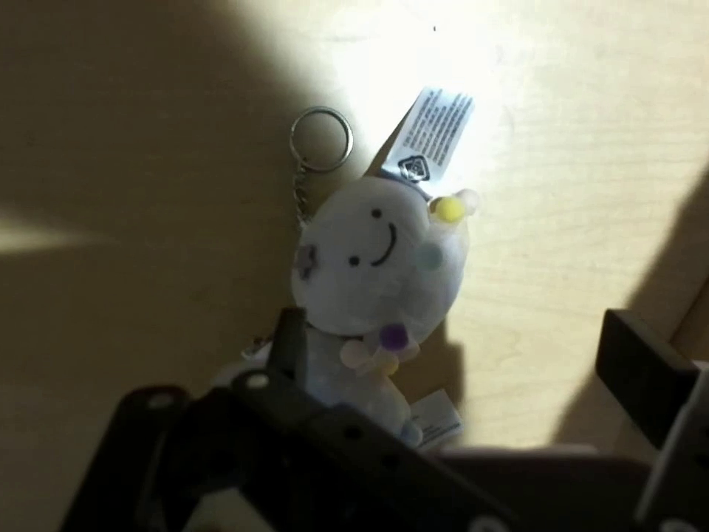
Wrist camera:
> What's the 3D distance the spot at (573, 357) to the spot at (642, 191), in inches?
3.5 in.
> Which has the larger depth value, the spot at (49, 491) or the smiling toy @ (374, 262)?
The spot at (49, 491).
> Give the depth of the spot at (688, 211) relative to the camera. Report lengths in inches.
10.7 in.
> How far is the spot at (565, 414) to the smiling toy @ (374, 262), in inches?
6.0 in.
